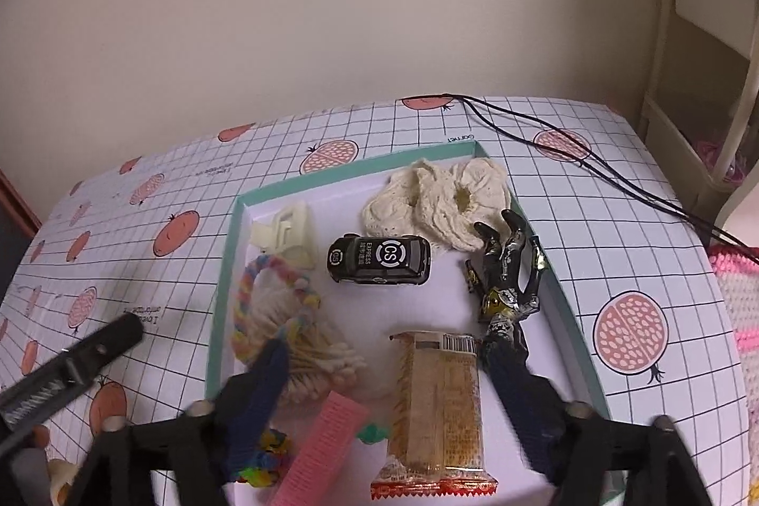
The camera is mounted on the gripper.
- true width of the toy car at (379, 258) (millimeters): 33
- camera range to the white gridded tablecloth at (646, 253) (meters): 0.211
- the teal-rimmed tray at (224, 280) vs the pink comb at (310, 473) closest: pink comb
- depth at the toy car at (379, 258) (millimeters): 210
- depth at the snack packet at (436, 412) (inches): 5.5
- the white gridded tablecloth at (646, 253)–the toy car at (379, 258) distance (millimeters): 223
